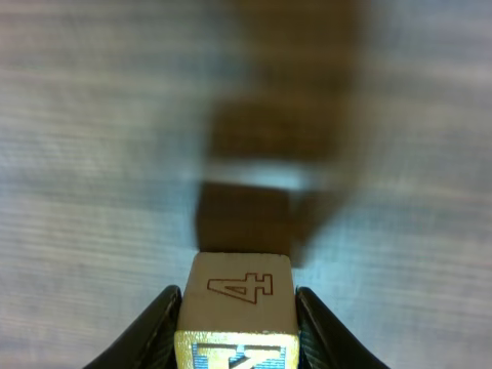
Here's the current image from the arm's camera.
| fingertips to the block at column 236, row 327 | 18mm |
